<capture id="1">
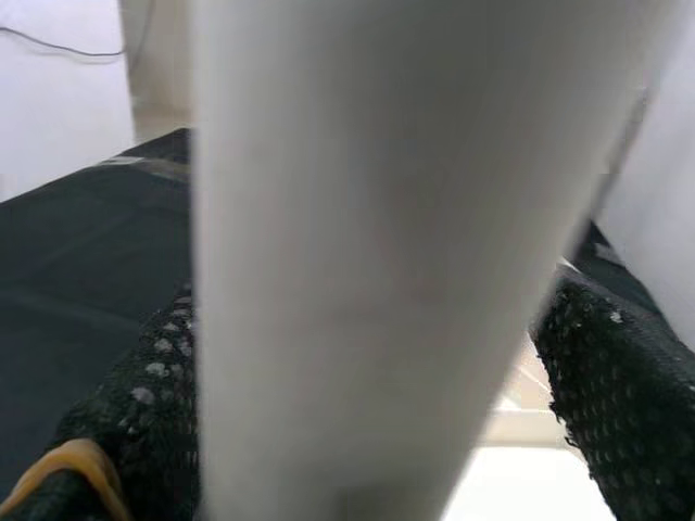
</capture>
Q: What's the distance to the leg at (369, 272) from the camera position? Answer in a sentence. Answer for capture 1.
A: The depth is 5.0 centimeters.
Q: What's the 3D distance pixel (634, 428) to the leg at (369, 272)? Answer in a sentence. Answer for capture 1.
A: The distance is about 4.7 centimeters.
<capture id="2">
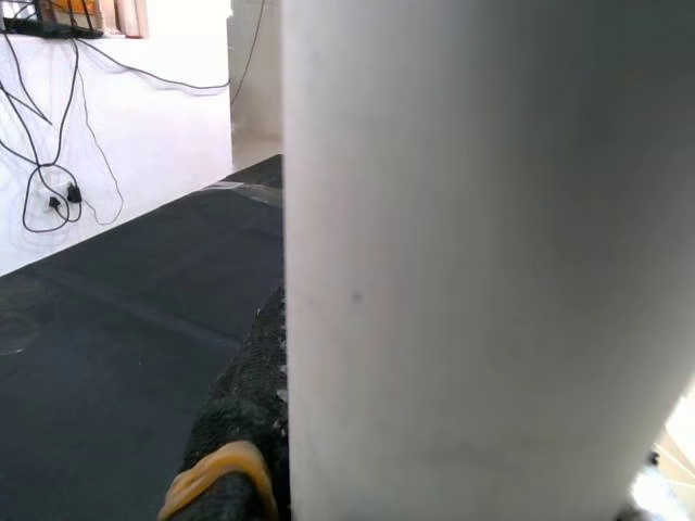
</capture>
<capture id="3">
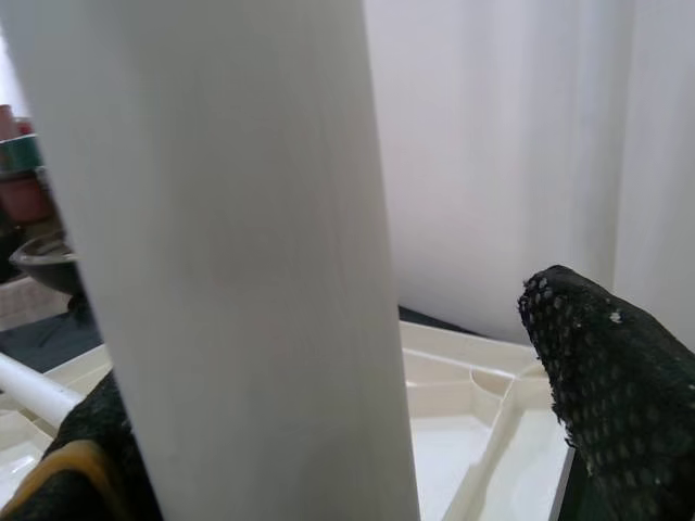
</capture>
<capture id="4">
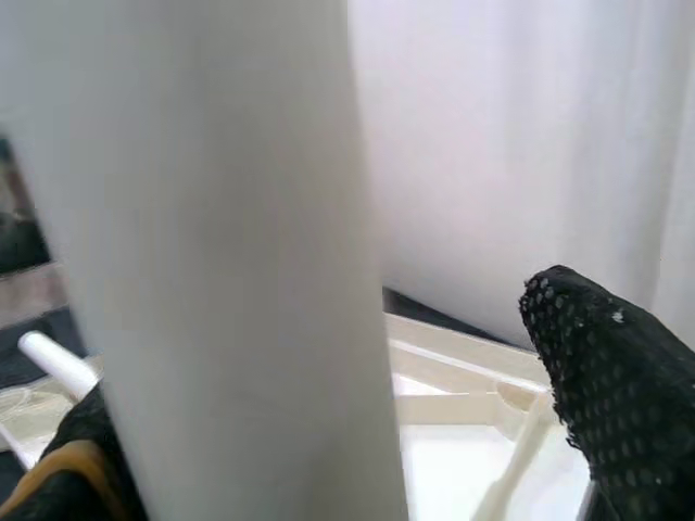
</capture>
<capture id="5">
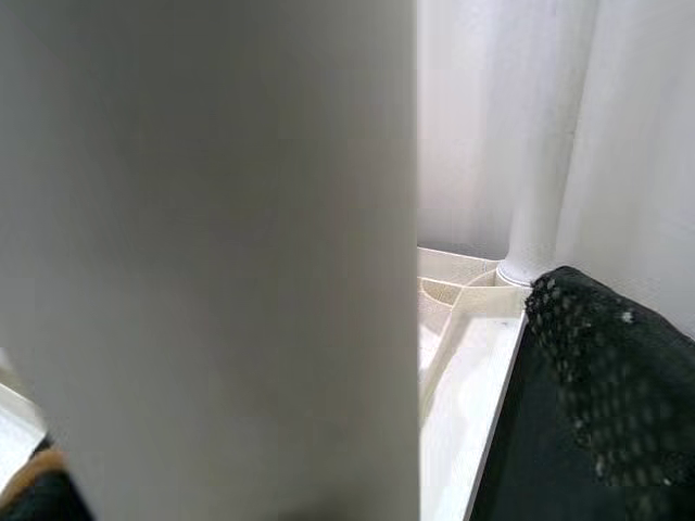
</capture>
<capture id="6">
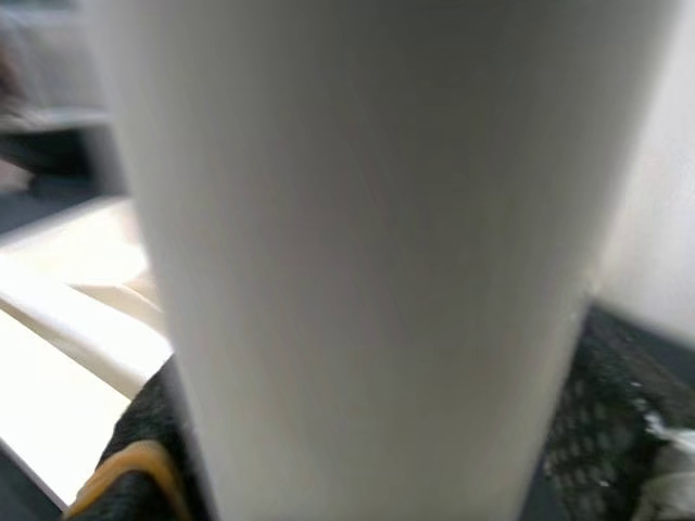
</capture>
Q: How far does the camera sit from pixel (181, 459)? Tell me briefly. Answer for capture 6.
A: Somewhere near 6.2 centimeters.
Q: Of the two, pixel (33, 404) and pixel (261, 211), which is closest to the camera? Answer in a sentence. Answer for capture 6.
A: Pretty sure it's pixel (261, 211).
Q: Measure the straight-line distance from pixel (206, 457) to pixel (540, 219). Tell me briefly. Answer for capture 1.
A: 5.9 centimeters or so.
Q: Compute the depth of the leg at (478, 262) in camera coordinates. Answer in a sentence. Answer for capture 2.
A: It's about 5.2 centimeters away.
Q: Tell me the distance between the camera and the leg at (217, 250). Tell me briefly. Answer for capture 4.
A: About 5.7 centimeters from the camera.
